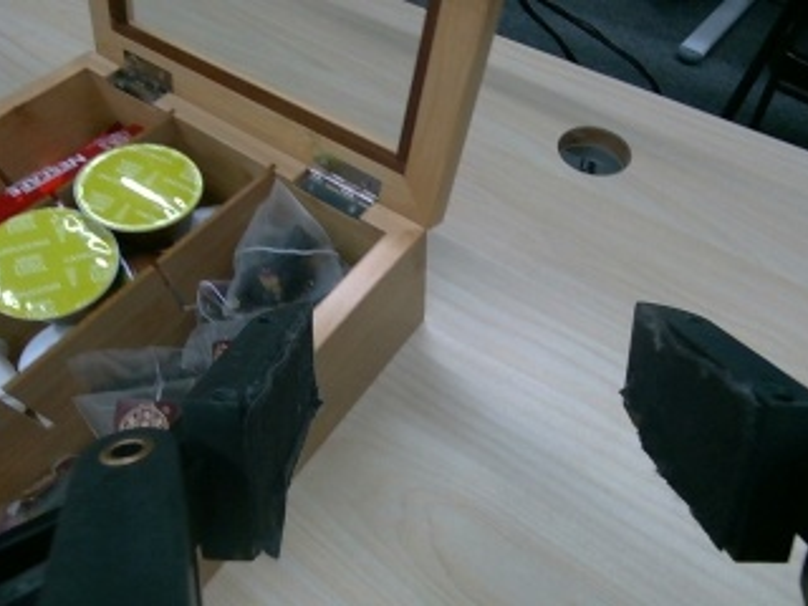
A caption banner slides in from one edge of the photo. From which edge, bottom or top, must it come to cover the lid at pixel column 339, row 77 before the hinge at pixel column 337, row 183?
A. top B. bottom
A. top
After applying np.flipud to the image, which would appear lower, the hinge or the lid?
A. the hinge B. the lid
B. the lid
